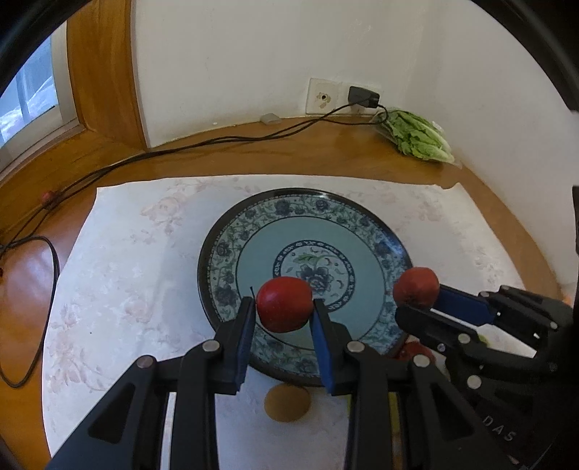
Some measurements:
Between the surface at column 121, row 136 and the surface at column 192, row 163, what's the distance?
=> About 0.14 metres
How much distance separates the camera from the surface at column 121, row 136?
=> About 0.24 metres
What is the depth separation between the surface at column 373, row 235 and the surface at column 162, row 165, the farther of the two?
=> About 0.07 metres
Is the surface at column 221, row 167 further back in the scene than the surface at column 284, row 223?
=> Yes
